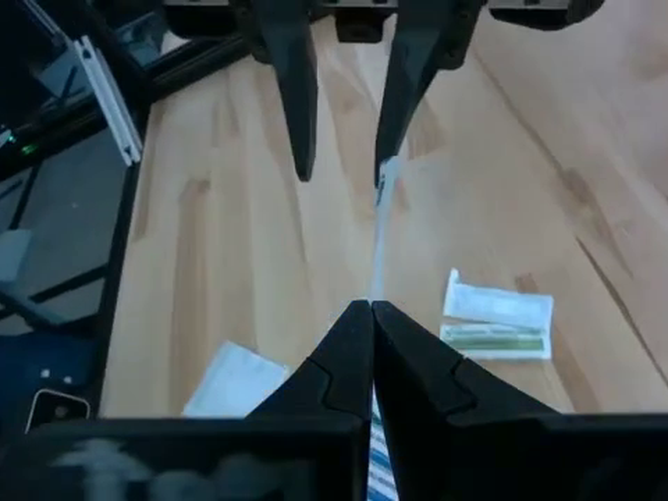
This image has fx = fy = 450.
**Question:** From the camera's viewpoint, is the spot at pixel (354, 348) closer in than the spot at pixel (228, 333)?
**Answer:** Yes.

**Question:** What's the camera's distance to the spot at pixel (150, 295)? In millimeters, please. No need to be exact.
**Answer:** Its depth is about 395 mm.

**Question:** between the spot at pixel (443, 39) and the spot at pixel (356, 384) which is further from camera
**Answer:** The spot at pixel (443, 39), by depth.

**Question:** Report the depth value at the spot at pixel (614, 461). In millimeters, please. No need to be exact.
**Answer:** Its depth is about 36 mm.

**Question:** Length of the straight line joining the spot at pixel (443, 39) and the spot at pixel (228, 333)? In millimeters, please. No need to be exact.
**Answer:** It comes to 250 mm.

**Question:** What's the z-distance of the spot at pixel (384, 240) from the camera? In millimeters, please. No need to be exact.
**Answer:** Around 329 mm.

